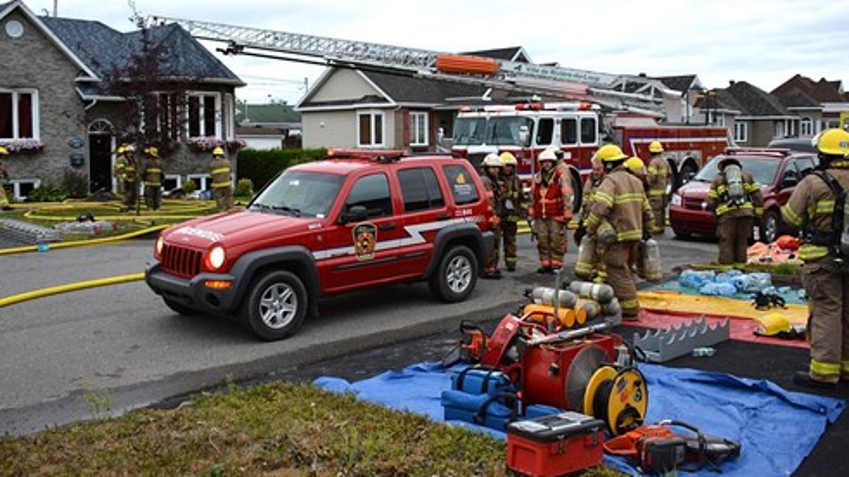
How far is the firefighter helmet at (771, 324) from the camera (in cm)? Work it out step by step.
Opposite edges: (755, 328), (792, 328)
True size ≈ 36.3 cm
Size in pixels = 792 - 755 = 37 px
Focal length ≈ 860 px
Distance = focal length × true size / size in pixels = 860 × 36.3 / 37 = 843.7 cm
